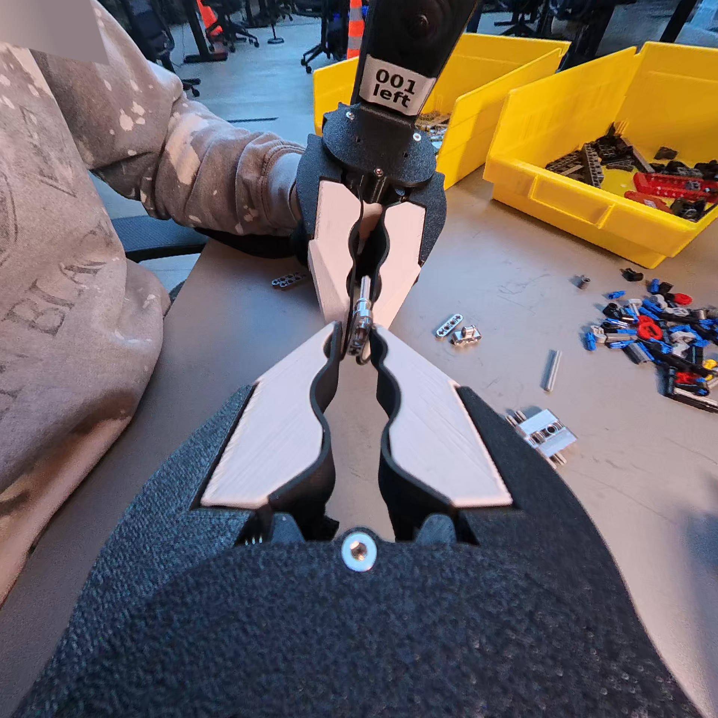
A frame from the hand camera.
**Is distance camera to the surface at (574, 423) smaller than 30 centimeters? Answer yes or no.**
Yes

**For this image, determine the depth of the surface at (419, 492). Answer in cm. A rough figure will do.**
7

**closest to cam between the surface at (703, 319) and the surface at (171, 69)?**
surface at (703, 319)

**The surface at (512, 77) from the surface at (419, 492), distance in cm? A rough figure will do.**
47

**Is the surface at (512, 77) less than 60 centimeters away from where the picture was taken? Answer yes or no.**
Yes

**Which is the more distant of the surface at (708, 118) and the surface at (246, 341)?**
surface at (708, 118)

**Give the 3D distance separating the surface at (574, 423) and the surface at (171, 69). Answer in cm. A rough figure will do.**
474

